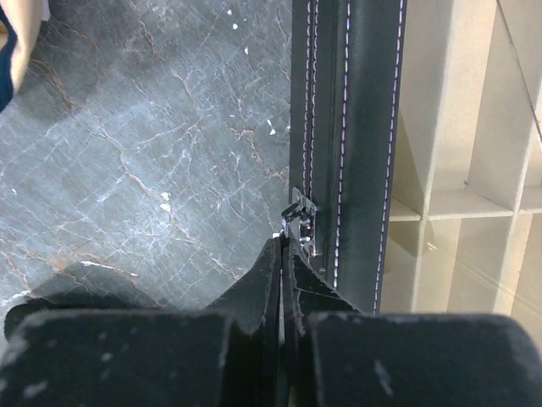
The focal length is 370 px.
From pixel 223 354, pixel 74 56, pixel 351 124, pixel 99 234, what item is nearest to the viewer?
pixel 223 354

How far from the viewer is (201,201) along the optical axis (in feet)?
0.742

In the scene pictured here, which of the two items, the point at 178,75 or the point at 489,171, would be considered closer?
the point at 178,75

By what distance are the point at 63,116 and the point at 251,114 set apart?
103mm

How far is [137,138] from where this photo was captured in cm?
21.1

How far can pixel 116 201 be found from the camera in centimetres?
21.9

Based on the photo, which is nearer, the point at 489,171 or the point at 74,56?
the point at 74,56

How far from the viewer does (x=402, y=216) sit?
0.218 m

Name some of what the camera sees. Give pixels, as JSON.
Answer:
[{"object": "small metal clasp", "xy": [302, 222]}]

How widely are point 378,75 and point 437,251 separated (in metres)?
0.144

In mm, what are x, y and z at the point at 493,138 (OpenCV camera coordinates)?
(139, -41, 222)

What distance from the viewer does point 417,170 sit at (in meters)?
0.218

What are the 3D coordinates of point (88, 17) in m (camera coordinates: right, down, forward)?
(-0.093, -0.095, 0.190)

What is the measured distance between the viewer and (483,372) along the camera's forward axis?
0.100ft

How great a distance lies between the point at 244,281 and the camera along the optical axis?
0.326ft

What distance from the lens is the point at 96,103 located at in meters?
0.203

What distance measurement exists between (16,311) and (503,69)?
32.6cm

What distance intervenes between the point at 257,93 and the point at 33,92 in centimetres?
11.9
